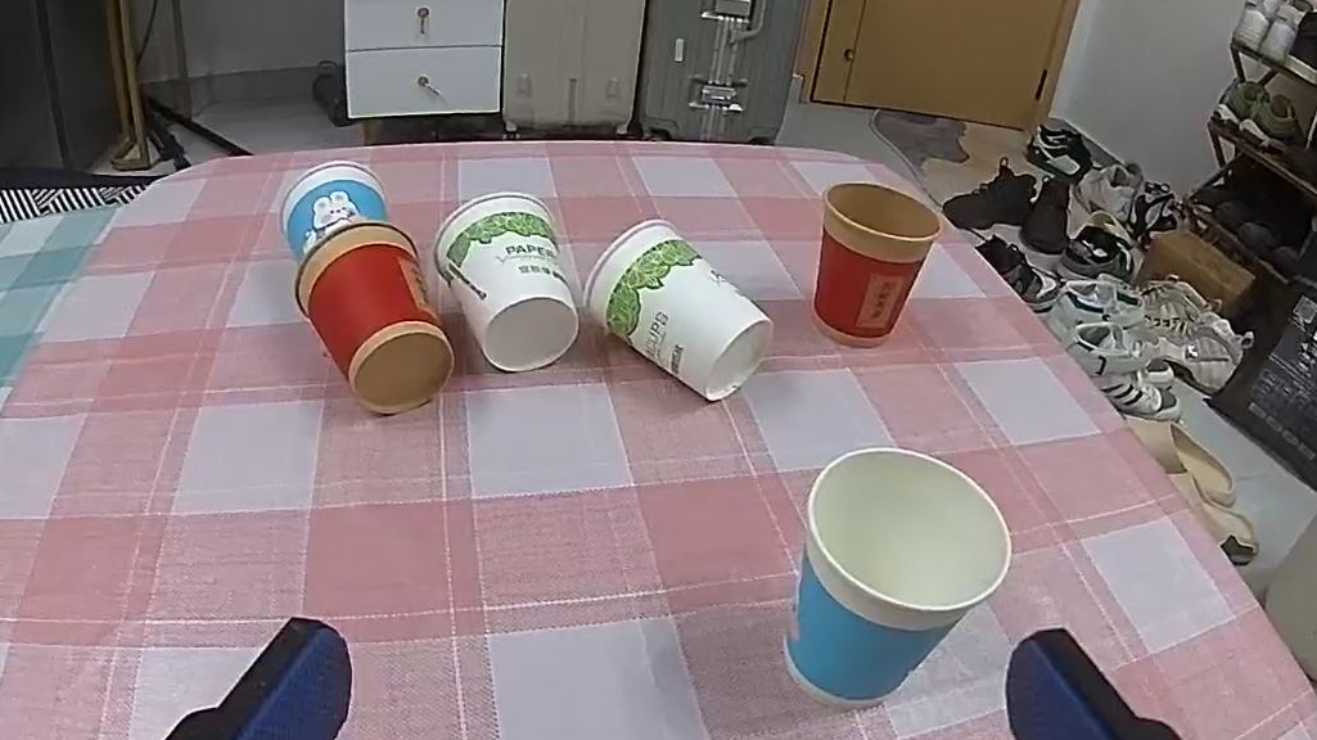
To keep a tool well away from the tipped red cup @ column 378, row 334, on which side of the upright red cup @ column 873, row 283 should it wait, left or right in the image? Right
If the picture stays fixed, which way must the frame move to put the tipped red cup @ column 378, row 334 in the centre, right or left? Left
